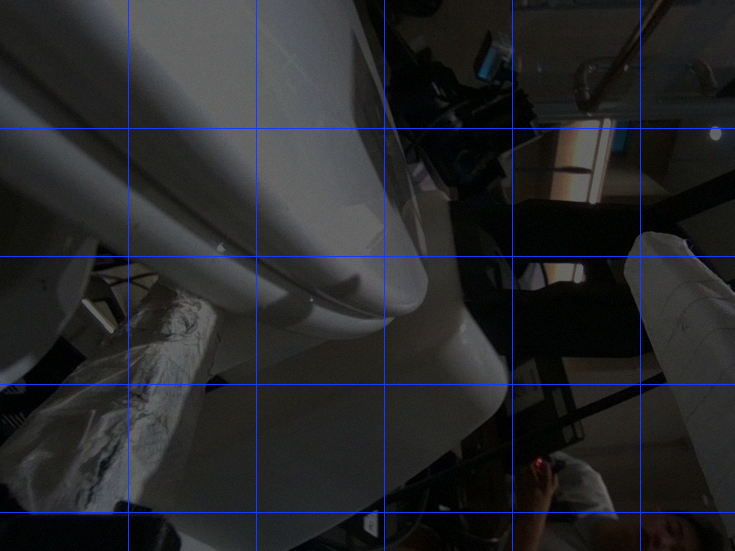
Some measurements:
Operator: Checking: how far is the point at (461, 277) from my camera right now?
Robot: approximately 25.9 cm
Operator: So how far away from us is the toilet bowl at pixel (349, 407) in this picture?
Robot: approximately 25.7 cm
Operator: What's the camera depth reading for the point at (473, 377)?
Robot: approximately 24.7 cm
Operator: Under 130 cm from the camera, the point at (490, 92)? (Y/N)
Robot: Y
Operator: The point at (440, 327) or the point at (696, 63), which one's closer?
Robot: the point at (440, 327)
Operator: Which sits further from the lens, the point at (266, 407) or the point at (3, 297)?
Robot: the point at (266, 407)
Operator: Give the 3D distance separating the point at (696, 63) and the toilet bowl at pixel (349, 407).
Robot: approximately 94.5 cm
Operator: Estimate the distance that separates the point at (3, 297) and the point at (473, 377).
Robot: approximately 21.9 cm
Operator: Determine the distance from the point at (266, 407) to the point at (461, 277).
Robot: approximately 12.4 cm
